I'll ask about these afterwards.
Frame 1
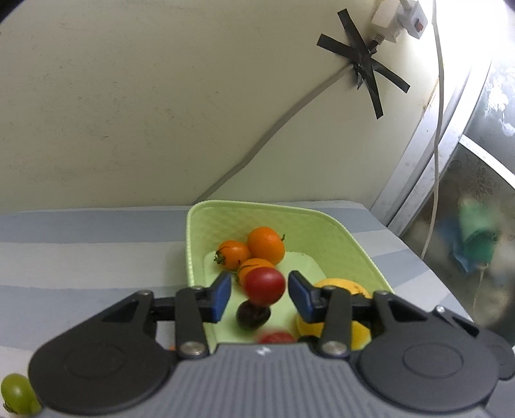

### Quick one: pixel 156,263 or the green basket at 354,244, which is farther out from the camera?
green basket at 354,244

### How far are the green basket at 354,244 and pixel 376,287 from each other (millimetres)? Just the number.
57

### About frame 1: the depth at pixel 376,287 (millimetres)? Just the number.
206

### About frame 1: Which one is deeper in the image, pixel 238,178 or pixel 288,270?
pixel 238,178

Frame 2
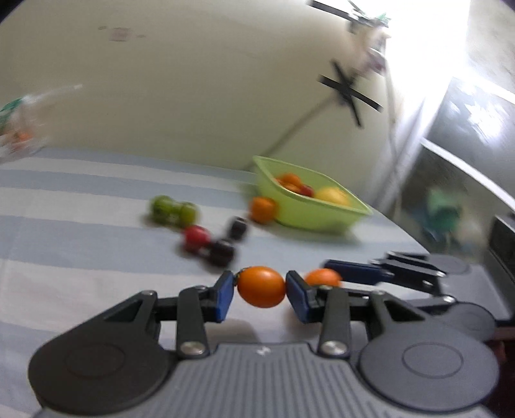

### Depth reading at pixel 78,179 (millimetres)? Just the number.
252

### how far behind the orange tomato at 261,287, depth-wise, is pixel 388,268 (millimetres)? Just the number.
51

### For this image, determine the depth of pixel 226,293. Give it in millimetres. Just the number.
117

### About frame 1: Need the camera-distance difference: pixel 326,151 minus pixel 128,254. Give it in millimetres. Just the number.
157

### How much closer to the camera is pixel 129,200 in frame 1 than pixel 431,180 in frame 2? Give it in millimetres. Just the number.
321

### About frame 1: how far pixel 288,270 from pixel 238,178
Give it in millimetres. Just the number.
145

